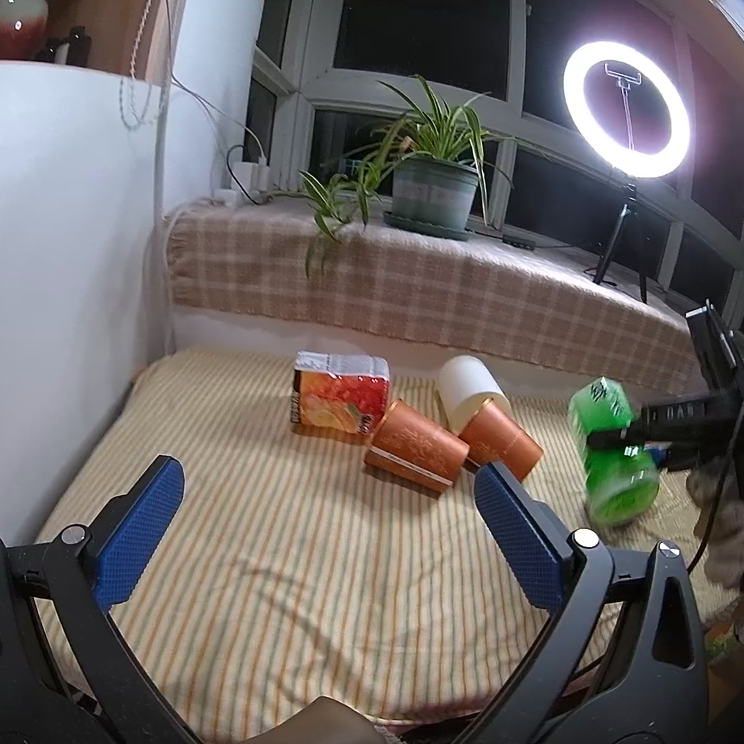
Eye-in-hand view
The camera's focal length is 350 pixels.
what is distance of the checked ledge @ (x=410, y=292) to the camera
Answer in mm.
428 millimetres
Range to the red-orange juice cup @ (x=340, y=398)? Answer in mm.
337 millimetres
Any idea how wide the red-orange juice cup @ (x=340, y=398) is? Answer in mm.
94 millimetres
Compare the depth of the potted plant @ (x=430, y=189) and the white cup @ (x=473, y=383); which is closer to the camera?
The white cup
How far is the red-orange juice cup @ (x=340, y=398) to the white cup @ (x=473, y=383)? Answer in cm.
15.3 centimetres
